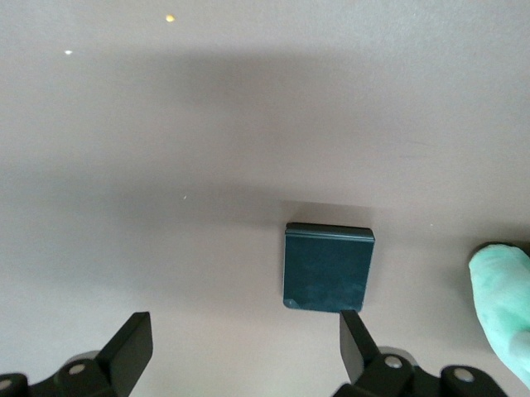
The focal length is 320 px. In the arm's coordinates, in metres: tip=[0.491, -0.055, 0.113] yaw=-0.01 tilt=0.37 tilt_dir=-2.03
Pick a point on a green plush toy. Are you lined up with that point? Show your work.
Green plush toy: at (499, 268)
Spot straight below the gripper: (275, 212)
Offset right in the image ≈ 0.166 m
Offset up in the image ≈ -0.020 m
Image right, in the arm's axes = (cos(yaw), sin(yaw)) = (cos(-0.01), sin(-0.01)) = (1.000, -0.010)
Image up, in the arm's axes = (-sin(yaw), cos(yaw)) = (0.010, 1.000)
Move = offset right * image right + offset up * image up = 0.166 * (1.000, -0.010) + (-0.020) * (0.010, 1.000) = (0.166, -0.022) m
New position = tip + move = (0.491, -0.055) + (0.166, -0.022) = (0.657, -0.077) m
Distance to move = sqrt(0.166^2 + (-0.022)^2) = 0.167 m
Lined up (within 0.02 m)? 0.167 >= 0.02, so no
